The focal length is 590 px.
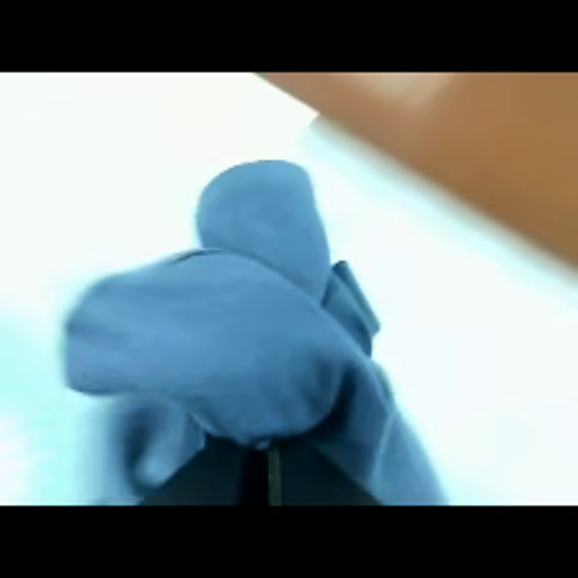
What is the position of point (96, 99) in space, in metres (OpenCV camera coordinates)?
(-0.172, -0.248, 0.661)

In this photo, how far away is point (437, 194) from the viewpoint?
1.992 feet

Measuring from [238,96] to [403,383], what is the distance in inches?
14.00

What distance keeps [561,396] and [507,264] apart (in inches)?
5.40

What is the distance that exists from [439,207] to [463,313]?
12.0cm

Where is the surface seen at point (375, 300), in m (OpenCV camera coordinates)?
(0.119, -0.020, 0.564)

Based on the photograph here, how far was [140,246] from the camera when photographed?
0.584 metres

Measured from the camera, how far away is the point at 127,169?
2.029 feet

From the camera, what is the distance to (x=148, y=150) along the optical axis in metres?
0.633

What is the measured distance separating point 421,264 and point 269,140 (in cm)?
20.6

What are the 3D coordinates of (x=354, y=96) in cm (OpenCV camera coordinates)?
(11.0, -23.7, 62.5)

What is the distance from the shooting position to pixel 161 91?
662mm

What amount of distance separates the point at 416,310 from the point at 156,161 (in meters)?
0.311

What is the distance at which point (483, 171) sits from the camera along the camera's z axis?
0.599 m

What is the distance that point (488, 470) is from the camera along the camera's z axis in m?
0.497

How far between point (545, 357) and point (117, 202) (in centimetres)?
43.7

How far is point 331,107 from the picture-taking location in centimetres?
63.0

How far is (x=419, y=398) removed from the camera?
1.718 feet
